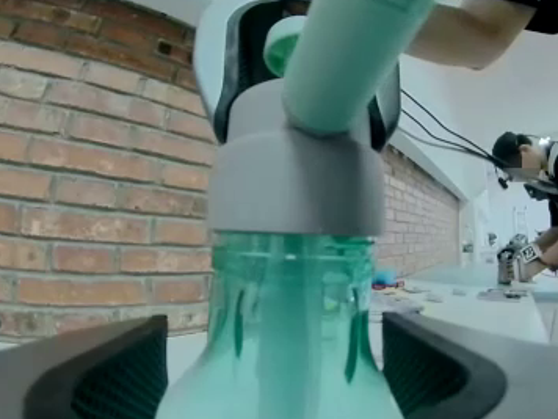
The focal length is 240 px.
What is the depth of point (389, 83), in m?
0.10
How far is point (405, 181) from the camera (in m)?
1.27
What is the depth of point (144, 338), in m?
0.06
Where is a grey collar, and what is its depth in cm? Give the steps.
Position in the image: (298, 179)
Opposite edges: (297, 131), (297, 234)
Span in pixels = 234 - 131 = 103 px
Actual span ≈ 3.1 cm
Depth = focal length · actual span / span in pixels = 240 · 3.1 / 103 = 7.2 cm
